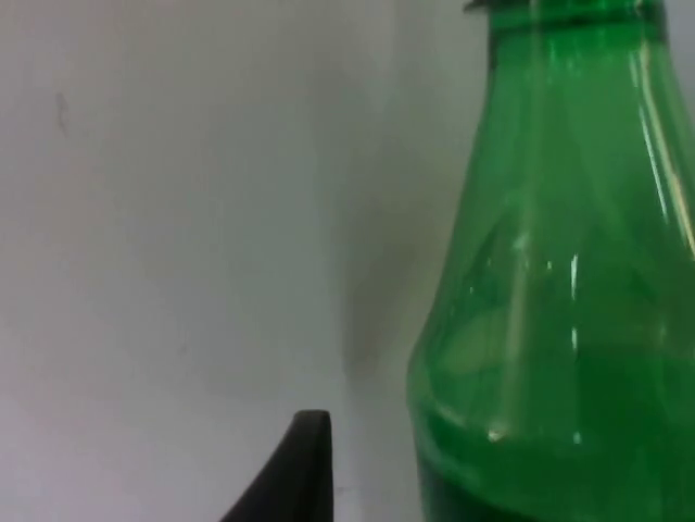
The estimated depth of the spot at [201, 299] from the camera is 14.1 centimeters.
The spot at [286, 264] is at a depth of 14.1 centimeters.
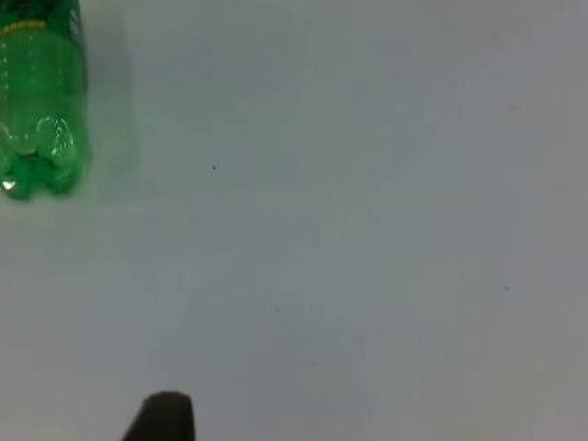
The estimated depth of the spot at [328, 363] from the camera is 43.8 centimeters.
The spot at [226, 347] is at a depth of 44.2 centimeters.
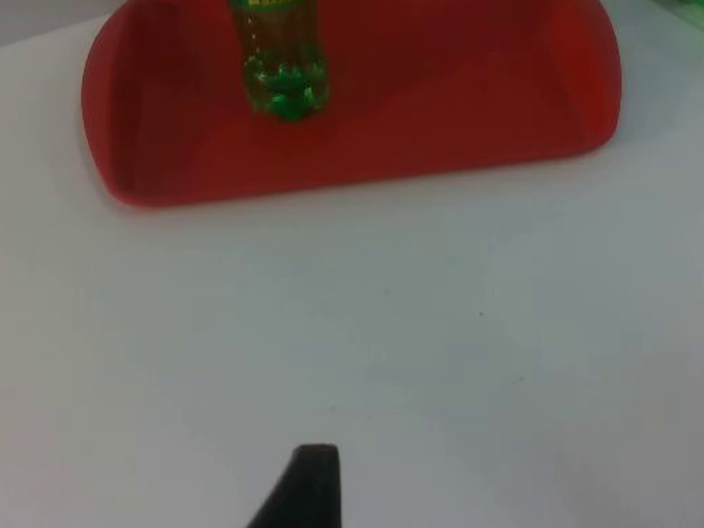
The estimated depth of the spot at [251, 14] from the camera is 54.8 centimeters.
The spot at [210, 52] is at a depth of 67.7 centimeters.
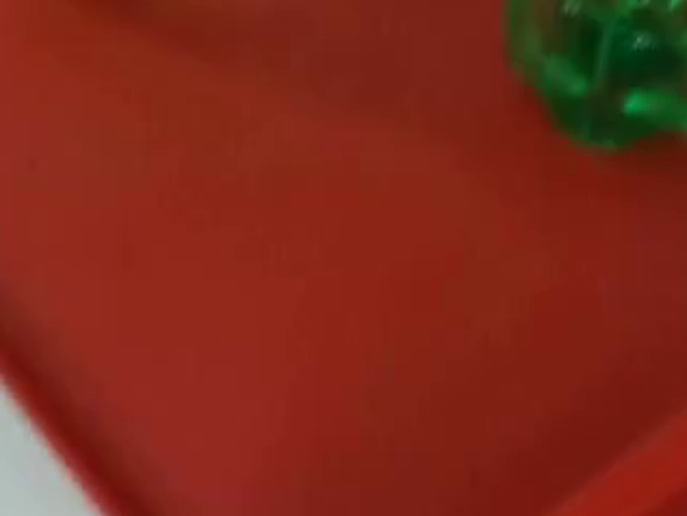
The estimated depth of the spot at [319, 413] from the camera is 29.9 centimeters.
The spot at [209, 406] is at a depth of 30.0 centimeters.
